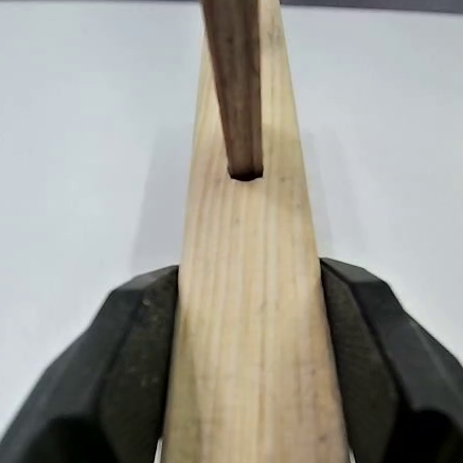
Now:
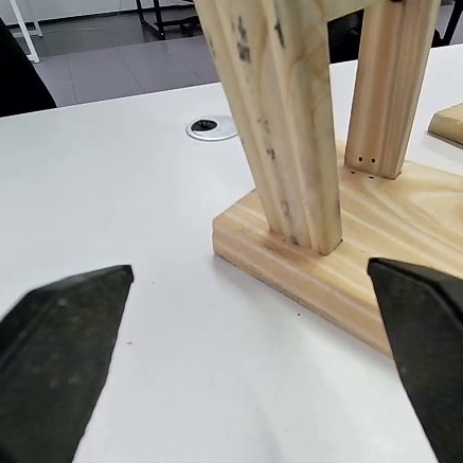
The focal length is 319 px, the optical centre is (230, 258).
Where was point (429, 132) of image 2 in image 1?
out of view
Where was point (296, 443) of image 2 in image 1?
out of view
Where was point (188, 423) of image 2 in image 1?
out of view
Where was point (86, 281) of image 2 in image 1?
on the gripper
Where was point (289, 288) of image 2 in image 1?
out of view
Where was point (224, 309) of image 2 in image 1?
out of view
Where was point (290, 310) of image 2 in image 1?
out of view
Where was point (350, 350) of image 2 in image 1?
out of view
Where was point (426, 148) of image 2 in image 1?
out of view
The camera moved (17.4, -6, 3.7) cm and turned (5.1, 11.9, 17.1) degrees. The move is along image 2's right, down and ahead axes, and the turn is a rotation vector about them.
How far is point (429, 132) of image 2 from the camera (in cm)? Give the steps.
Same point in image 1: out of view, so can't triangulate
Estimated depth ≈ 32.1 cm
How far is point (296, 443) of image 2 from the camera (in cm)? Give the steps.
Same point in image 1: out of view, so can't triangulate
Estimated depth ≈ 13.5 cm
